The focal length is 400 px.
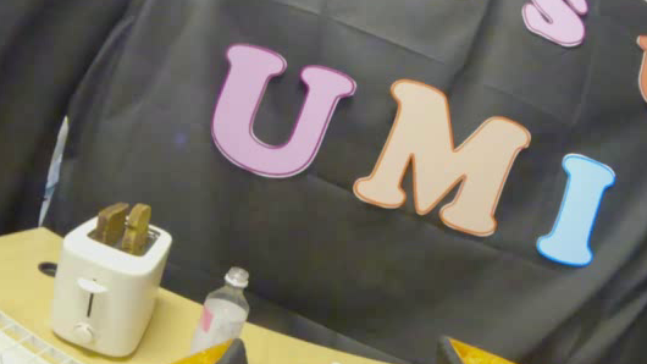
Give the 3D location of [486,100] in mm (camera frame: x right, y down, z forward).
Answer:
(358, -209, 816)

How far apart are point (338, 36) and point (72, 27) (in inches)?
24.33

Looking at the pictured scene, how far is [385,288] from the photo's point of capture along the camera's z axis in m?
0.811

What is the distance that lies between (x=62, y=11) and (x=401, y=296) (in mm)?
1035

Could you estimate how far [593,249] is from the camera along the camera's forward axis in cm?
78.9

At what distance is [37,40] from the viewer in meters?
0.632

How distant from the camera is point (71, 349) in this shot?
41.2cm

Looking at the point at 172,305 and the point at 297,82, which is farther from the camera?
the point at 297,82

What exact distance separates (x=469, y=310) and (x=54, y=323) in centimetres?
78.9

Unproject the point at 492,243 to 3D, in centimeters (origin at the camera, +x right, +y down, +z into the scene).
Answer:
(36.4, 15.3, 80.1)

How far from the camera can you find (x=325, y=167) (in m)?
0.822

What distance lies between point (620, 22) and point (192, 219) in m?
1.272

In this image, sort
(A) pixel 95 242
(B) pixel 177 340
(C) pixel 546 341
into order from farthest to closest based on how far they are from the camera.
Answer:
(C) pixel 546 341 → (B) pixel 177 340 → (A) pixel 95 242

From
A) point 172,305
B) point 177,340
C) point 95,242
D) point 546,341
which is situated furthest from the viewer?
point 546,341

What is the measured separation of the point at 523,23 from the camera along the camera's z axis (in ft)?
2.679

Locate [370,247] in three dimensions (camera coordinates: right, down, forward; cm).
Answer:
(9.6, 15.5, 81.4)

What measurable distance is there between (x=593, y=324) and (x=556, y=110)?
2.027ft

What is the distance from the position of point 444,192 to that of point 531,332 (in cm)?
43.4

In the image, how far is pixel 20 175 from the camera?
2.412ft

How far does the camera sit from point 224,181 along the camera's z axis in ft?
2.726

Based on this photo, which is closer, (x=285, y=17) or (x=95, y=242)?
(x=95, y=242)

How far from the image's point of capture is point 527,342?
760 millimetres

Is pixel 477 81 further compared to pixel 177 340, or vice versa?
pixel 477 81
